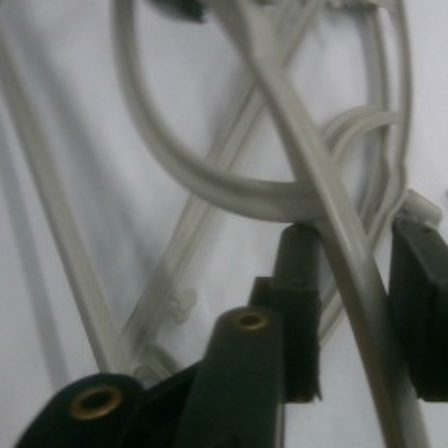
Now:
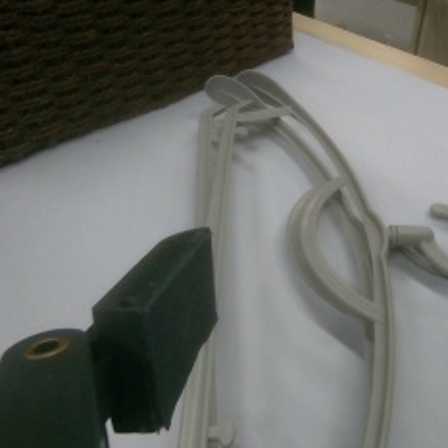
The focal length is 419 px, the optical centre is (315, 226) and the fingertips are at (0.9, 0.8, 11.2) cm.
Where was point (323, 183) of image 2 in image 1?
[379, 108]
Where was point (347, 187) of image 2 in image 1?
[397, 126]
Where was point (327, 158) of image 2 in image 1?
[397, 82]
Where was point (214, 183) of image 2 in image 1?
[283, 43]
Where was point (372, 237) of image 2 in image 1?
[391, 189]
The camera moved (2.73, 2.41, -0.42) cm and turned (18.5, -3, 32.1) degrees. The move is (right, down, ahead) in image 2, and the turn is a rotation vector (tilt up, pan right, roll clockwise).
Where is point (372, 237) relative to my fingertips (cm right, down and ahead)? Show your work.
Same point in image 1: (391, 189)
Lens distortion: small
Corrected for the turn = (391, 189) rotated by (-18.5, 3, -32.1) degrees = (419, 277)
Disparity in x = 419 - 372 = 47 px
Pixels from centre = 419 - 315 = 104 px
Depth = (focal length * move right - pixels from centre * move ahead) / disparity = (419 * 2.73 - 104 * (-0.42)) / 47 = (1143.87 - (-43.68)) / 47 = 1187.55 / 47 = 25.3 cm
Right of the camera = (x - centre x) * depth / focal length = (372 - 315) * 25.3 / 419 = 3.4 cm
Down from the camera = (y - centre y) * depth / focal length = (237 - 226) * 25.3 / 419 = 0.7 cm
Offset = (right, down, depth) - fingertips = (3.4, 0.7, 25.3) - (0.9, 0.8, 11.2) = (2.5, -0.1, 14.1) cm
Is that point where the fingertips would close? no
